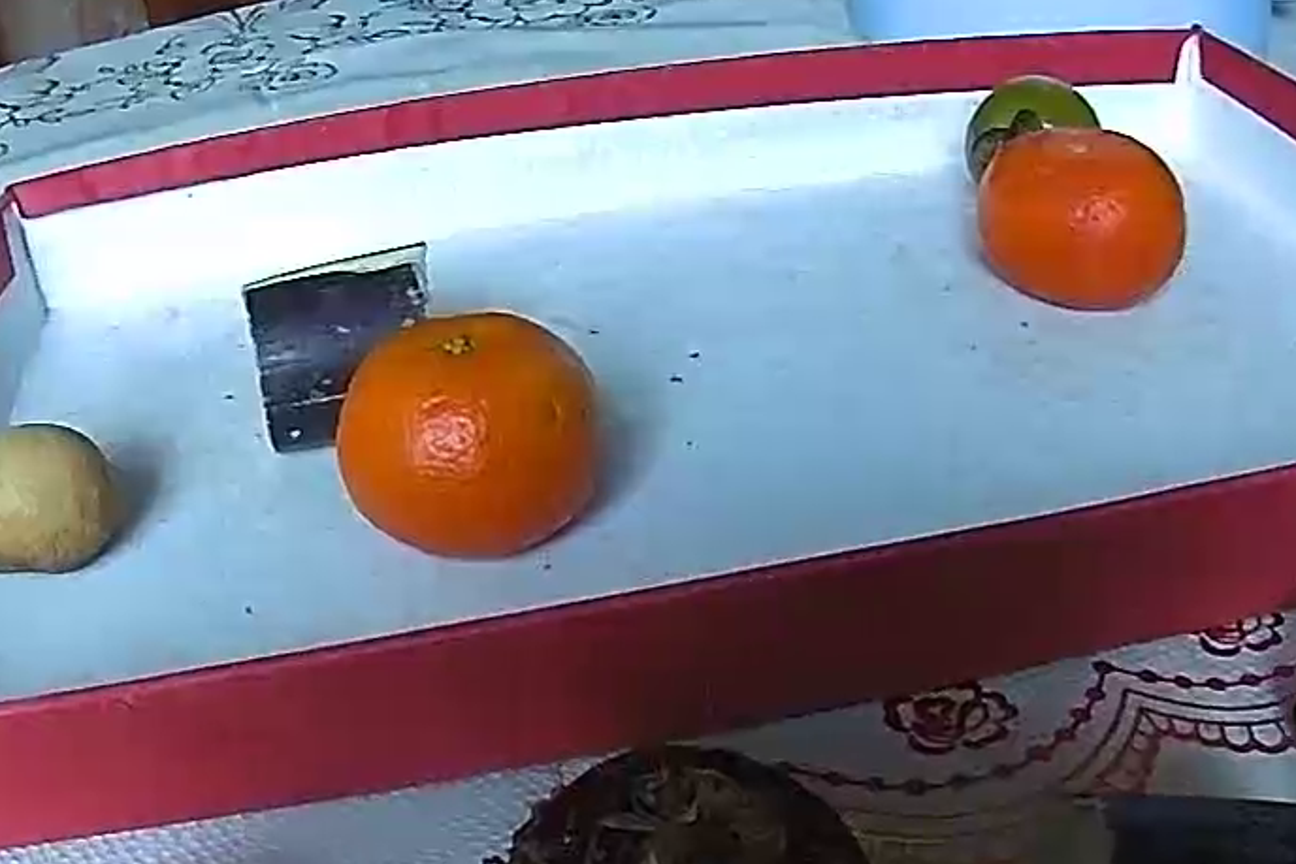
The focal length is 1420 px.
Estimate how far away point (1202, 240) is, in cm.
29.8
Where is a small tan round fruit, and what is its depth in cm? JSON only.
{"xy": [34, 494], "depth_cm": 22.7}
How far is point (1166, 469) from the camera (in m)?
0.228
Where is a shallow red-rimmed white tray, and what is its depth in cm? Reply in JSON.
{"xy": [871, 477], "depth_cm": 23.7}
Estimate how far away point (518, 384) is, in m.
0.217
